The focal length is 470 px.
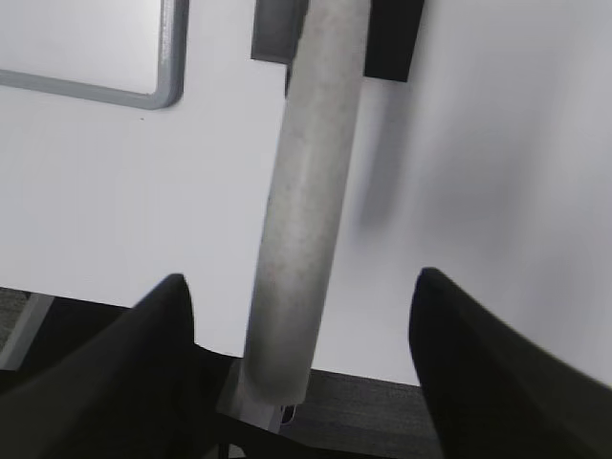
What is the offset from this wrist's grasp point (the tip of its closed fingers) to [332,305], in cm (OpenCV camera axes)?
(1.6, 3.3, 16.9)

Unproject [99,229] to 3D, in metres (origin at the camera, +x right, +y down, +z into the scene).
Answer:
(-0.123, 0.010, 0.280)

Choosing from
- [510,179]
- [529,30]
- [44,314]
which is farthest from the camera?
[44,314]

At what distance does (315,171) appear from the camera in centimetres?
10.5

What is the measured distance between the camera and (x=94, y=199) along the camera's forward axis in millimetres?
272

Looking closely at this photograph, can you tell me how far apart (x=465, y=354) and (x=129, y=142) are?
0.222m

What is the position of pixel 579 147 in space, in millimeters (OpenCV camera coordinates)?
(140, -33, 245)

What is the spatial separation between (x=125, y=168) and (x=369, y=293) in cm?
15.9

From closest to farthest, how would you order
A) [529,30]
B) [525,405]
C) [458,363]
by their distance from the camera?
[525,405] → [458,363] → [529,30]

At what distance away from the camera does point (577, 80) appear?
23.3cm

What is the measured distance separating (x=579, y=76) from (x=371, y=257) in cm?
14.1

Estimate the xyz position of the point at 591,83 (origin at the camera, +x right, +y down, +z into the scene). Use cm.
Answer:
(14.0, -6.3, 23.3)

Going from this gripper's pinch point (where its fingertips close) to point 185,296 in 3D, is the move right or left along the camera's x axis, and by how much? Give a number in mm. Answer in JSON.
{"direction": "left", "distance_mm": 28}

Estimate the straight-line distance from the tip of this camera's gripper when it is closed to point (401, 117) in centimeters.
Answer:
15.3

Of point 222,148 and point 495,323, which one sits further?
point 222,148

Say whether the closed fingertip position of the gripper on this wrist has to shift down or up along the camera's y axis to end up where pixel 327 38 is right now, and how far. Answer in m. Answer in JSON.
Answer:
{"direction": "up", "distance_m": 0.062}

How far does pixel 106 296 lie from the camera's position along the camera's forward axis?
29.7 centimetres

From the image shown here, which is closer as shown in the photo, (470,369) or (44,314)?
(470,369)

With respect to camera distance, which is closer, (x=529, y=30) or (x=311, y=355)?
(x=311, y=355)

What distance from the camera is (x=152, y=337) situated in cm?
9.2

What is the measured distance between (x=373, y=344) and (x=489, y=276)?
8.3 centimetres

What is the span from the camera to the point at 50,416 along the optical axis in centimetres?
6.4

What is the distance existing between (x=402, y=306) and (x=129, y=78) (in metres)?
0.200

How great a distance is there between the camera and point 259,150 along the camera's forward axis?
256mm

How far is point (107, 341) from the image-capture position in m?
0.086

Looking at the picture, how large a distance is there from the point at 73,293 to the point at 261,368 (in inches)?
8.83

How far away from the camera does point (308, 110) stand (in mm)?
102
